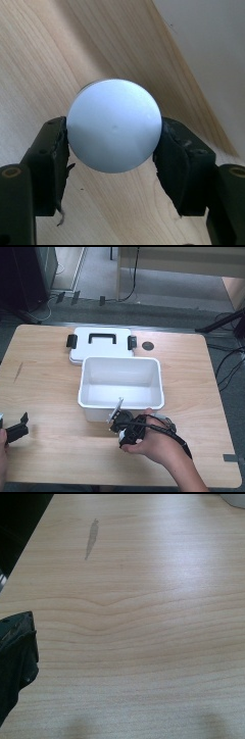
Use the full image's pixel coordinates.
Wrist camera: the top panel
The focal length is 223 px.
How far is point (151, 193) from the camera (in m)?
0.16
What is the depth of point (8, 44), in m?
0.13
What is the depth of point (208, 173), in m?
0.07
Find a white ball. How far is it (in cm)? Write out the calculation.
Location: (113, 125)
Endpoints: (66, 125), (161, 125)
Size in the image = 161 - 66 = 95 px
Actual size ~ 3.8 cm
Distance = focal length * actual size / size in the image = 223 * 3.8 / 95 = 8.9 cm
